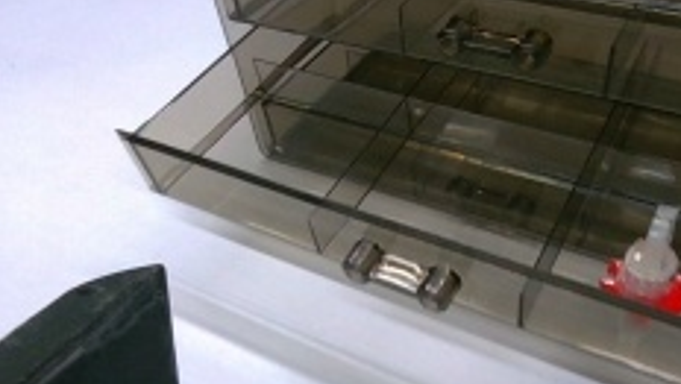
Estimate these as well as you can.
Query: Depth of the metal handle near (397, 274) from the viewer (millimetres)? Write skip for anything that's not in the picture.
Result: 187
